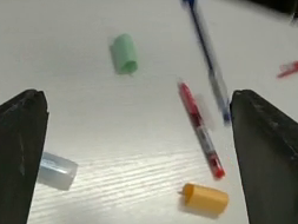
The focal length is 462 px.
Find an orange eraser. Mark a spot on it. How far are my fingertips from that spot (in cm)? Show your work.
Where the fingertips would meet: at (137, 98), depth ≈ 14.9 cm
Orange eraser: at (206, 198), depth ≈ 44.4 cm
Ahead = object depth - fingertip depth = 44.4 - 14.9 = 29.5 cm
Right of the fingertips ≈ 5.5 cm
Down from the fingertips ≈ 12.9 cm
Distance = sqrt(ahead^2 + right^2 + down^2) = sqrt(29.5^2 + 5.5^2 + 12.9^2) = 32.7 cm
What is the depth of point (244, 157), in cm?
13.4
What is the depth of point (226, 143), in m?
0.51
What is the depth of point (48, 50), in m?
0.50
